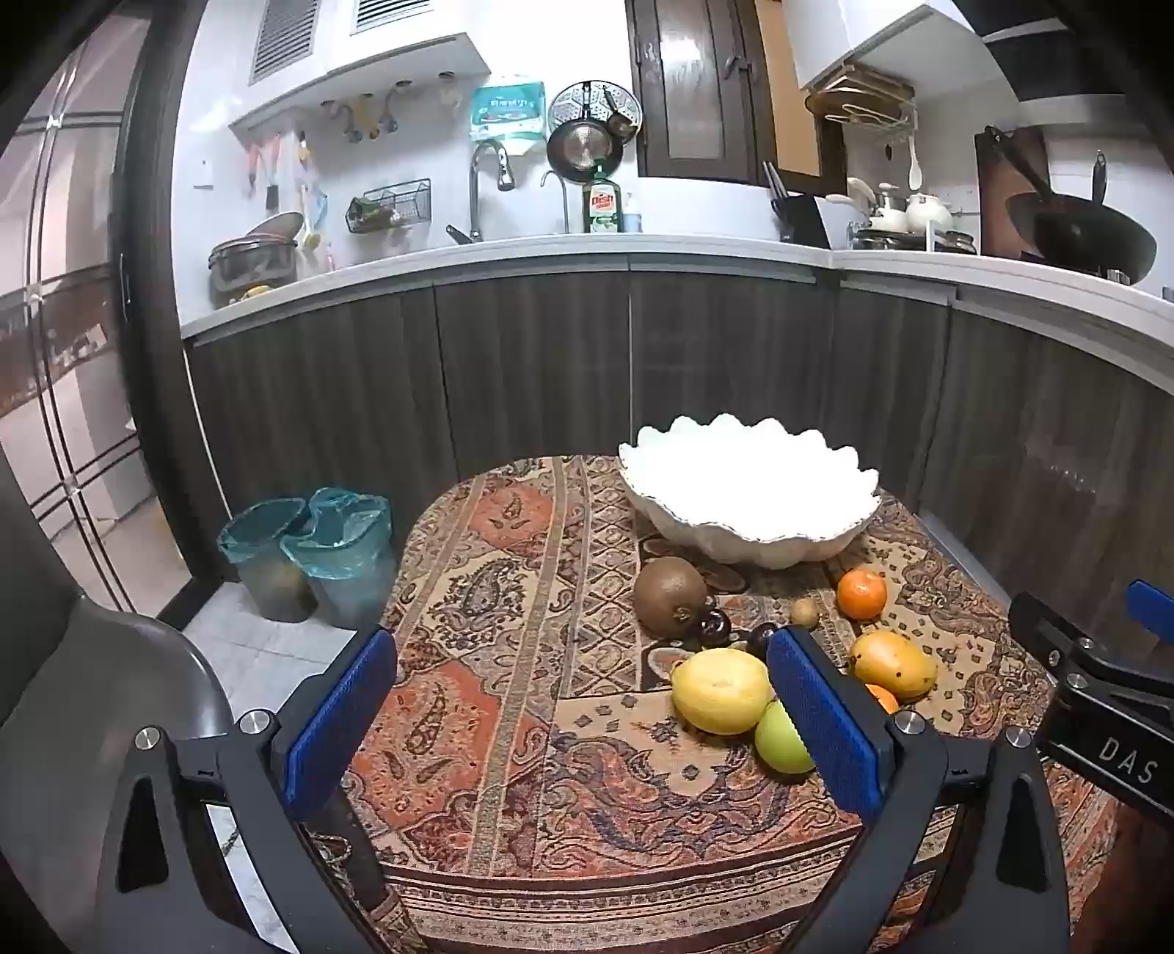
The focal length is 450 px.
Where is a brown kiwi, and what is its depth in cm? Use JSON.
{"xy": [670, 591], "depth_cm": 31.9}
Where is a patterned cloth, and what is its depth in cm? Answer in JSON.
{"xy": [536, 800], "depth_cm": 21.3}
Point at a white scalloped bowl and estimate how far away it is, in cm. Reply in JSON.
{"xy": [764, 494], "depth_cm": 50.6}
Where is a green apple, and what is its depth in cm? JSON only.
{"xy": [780, 746], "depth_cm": 20.5}
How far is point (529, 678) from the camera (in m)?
0.298
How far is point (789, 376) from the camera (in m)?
0.878
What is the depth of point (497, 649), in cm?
32.2
